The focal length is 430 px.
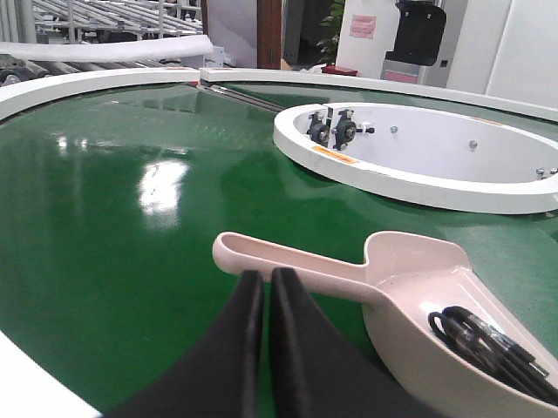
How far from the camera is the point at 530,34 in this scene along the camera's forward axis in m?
3.18

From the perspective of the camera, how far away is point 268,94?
1.34 m

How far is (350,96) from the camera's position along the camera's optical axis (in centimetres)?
151.1

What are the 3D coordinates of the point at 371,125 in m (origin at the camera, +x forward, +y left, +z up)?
(1.128, -0.275, 0.167)

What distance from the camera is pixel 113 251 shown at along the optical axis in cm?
43.2

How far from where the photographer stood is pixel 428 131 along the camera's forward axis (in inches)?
44.41

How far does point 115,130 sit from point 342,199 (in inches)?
17.89

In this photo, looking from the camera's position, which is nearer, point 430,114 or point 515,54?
point 430,114

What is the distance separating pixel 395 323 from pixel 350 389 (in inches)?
9.54

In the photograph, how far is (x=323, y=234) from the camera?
0.51 m

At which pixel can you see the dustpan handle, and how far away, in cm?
(288, 258), 31.0 cm

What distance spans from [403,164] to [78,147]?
80.5 centimetres

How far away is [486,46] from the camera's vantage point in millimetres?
3399

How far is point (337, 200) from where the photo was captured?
61.0cm

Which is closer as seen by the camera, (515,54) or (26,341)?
(26,341)

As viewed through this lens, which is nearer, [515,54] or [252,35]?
[252,35]

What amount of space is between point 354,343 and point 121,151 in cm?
50.3

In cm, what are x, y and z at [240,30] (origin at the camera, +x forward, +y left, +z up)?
(202.7, 12.4, 74.9)
